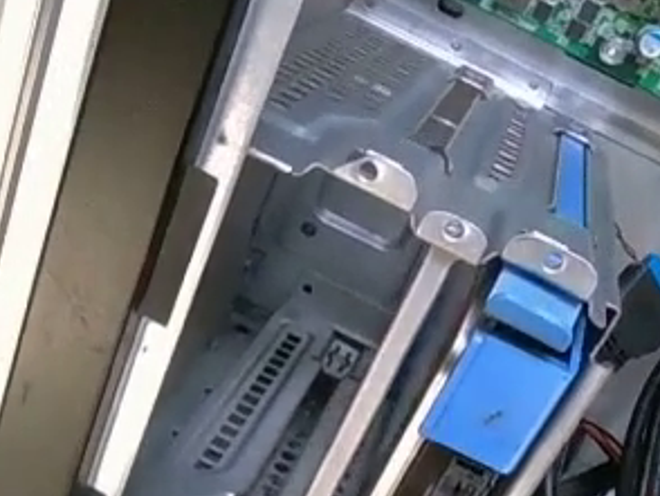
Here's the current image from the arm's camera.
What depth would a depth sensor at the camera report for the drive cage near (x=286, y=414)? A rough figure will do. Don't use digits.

twenty-nine centimetres

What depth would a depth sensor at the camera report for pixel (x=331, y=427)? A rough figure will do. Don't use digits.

twenty-nine centimetres

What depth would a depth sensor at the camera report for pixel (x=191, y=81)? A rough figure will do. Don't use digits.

fourteen centimetres

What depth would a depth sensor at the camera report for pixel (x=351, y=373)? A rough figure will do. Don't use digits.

thirty-three centimetres

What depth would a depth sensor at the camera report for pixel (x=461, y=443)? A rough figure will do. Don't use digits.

seventeen centimetres

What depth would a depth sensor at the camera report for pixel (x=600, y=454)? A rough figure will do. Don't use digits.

thirty-three centimetres

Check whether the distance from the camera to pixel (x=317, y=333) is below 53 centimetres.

yes

